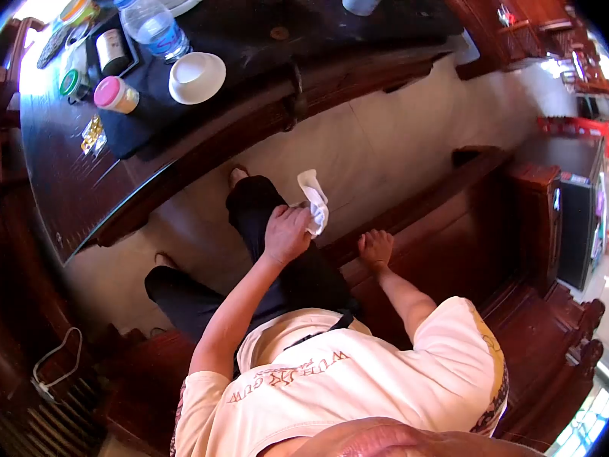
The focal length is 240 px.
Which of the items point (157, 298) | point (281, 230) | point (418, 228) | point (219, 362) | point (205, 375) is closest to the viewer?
point (205, 375)

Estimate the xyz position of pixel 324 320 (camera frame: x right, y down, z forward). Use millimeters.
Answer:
(40, 177, 429)

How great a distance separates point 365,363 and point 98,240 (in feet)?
2.587

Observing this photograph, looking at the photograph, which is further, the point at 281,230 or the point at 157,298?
the point at 157,298

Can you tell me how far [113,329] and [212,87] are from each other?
5.043 feet

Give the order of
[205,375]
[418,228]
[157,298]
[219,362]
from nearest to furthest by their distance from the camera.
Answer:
[205,375], [219,362], [157,298], [418,228]

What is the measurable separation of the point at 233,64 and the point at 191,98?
94mm

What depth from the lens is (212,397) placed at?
0.753 ft

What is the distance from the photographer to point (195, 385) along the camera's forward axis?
24.1cm

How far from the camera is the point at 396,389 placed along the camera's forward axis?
0.521ft

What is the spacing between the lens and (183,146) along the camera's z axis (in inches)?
15.17

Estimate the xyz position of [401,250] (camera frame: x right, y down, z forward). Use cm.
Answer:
(29.3, 6.5, 66.6)

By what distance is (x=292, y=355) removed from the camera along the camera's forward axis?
0.997 feet

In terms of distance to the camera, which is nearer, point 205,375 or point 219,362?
point 205,375

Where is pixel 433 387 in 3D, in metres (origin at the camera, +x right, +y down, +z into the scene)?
(0.111, 0.133, 0.143)

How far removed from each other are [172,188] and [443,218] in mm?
852

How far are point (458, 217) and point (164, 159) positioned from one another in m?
0.870

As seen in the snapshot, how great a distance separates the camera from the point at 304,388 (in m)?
0.198

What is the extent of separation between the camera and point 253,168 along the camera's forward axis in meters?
0.987

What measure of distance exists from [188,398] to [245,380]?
0.281ft

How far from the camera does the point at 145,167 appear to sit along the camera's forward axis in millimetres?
367

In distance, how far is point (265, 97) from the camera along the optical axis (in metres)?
0.388
